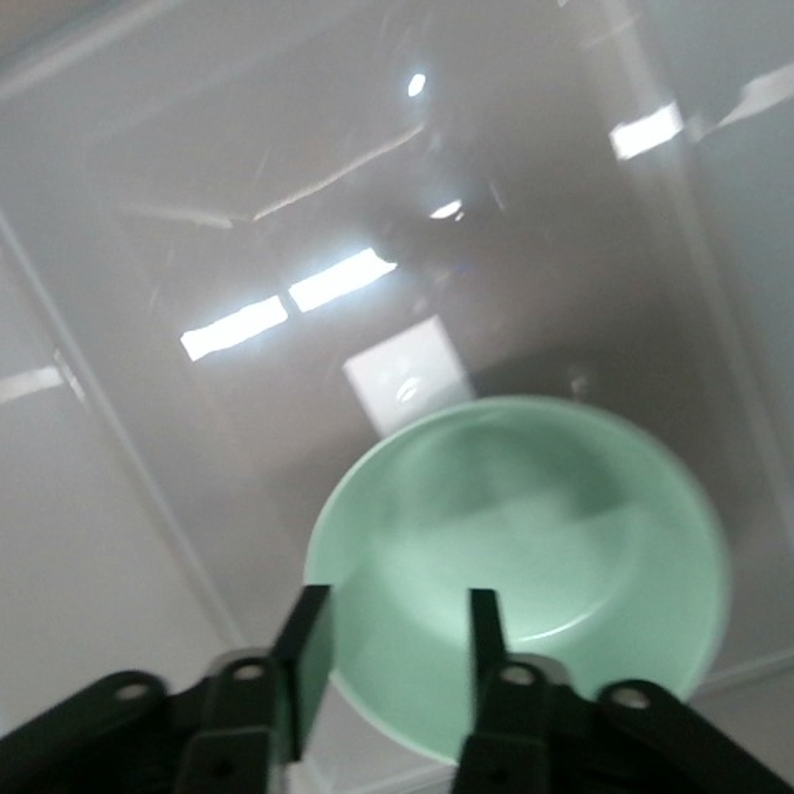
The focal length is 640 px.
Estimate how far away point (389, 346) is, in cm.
21.8
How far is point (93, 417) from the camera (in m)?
0.228
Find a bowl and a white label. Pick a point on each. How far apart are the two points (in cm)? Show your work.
Bowl: at (568, 531), depth ≈ 22.6 cm
White label: at (407, 371), depth ≈ 21.9 cm
Offset in the image plane ≈ 8.0 cm
Depth offset = 22.6 - 21.9 = 0.7 cm
Distance = sqrt(offset in the image plane^2 + depth offset^2) = sqrt(8.0^2 + 0.7^2) = 8.0 cm
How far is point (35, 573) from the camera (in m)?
0.241
